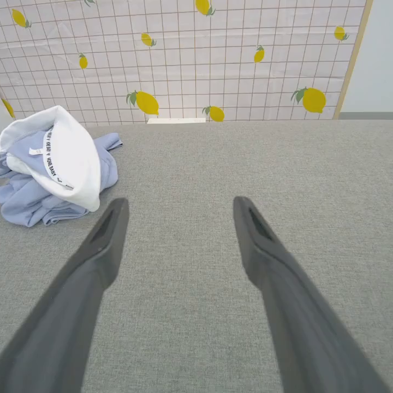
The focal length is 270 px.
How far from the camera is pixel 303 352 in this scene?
0.059m

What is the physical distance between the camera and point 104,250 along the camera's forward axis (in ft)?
0.257

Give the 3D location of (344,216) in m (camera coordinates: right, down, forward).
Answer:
(0.151, 0.020, 0.288)

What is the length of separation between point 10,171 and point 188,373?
281 millimetres

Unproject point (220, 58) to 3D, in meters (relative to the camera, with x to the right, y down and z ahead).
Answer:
(0.077, -0.448, 0.856)

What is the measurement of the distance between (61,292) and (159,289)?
17.9cm

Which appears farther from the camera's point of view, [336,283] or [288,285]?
[336,283]

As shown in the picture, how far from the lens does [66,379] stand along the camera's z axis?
0.055 metres

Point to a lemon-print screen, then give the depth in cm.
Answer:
(176, 61), 85.9 cm

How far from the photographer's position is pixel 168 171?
354 mm

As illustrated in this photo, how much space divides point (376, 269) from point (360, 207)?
77mm

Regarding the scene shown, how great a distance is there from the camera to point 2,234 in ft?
0.942

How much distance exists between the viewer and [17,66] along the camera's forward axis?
2.834ft

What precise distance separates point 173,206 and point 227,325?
0.450 feet

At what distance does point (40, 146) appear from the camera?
11.02 inches

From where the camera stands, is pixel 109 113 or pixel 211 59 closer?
pixel 211 59

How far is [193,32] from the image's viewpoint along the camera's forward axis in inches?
31.62

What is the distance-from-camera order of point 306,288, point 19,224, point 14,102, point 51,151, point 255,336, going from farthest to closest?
point 14,102 > point 19,224 > point 51,151 > point 255,336 > point 306,288
